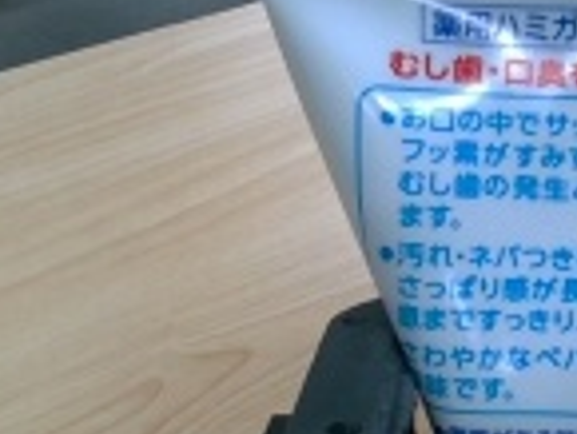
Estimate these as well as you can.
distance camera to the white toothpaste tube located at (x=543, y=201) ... 8.1 cm
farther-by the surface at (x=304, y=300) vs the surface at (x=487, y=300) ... 17.7 cm
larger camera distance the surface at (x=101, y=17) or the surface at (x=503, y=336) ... the surface at (x=101, y=17)
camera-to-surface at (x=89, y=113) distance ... 34.7 cm
